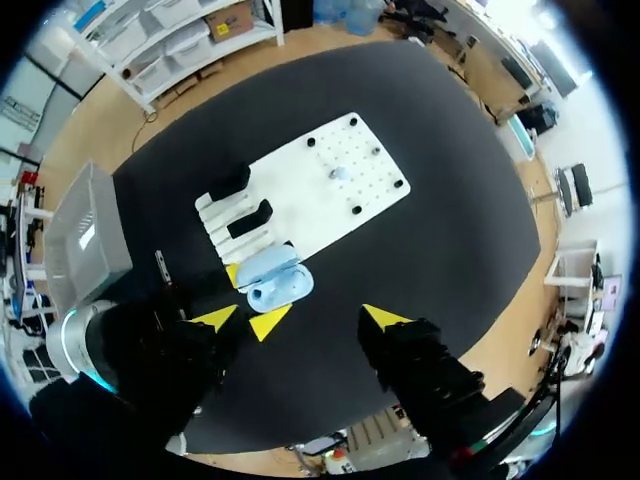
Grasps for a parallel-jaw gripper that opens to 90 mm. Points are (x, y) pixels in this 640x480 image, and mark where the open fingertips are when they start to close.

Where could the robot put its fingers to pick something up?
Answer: [[323, 183], [353, 171]]

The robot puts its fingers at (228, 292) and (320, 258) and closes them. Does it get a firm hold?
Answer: Yes

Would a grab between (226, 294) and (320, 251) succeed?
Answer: Yes

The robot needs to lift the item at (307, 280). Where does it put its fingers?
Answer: [[225, 252], [307, 308]]

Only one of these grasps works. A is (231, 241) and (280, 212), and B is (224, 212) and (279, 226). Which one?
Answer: A

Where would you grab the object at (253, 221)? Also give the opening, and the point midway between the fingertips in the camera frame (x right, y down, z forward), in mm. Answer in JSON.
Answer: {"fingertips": [[226, 237], [280, 205]], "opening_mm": 87, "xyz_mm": [-74, -16, 279]}

